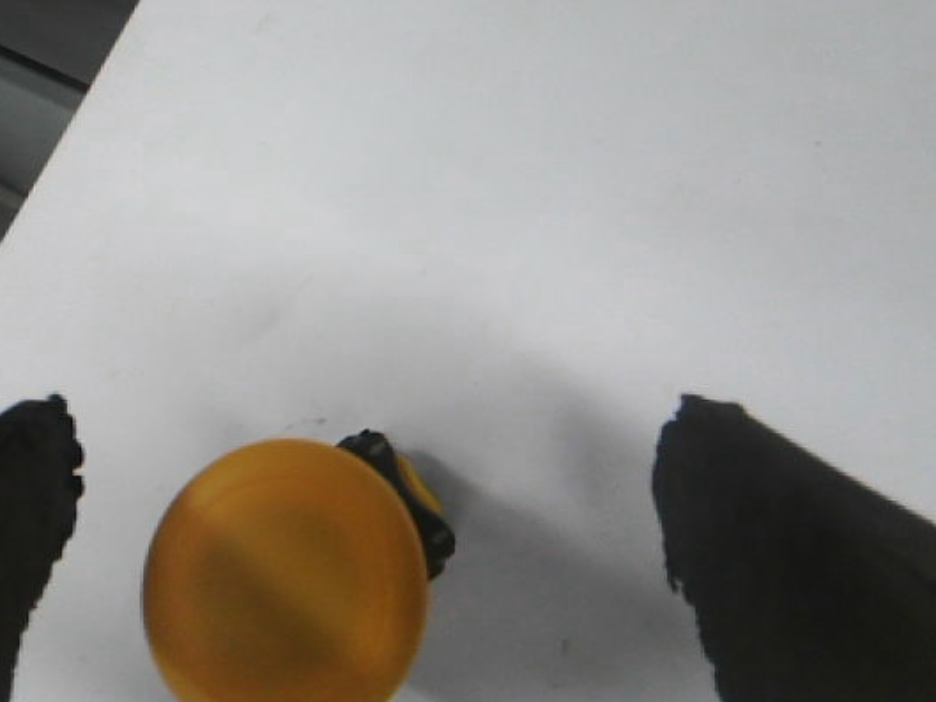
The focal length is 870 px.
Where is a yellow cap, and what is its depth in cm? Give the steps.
Location: (285, 589)
Edges: (144, 579), (425, 579)
Apparent size = 425 - 144 = 281 px
Actual size: about 3.8 cm
Depth = focal length * actual size / apparent size = 870 * 3.8 / 281 = 11.8 cm
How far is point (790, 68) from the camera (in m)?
0.20
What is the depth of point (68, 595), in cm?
18.9
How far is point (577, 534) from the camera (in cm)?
18.1
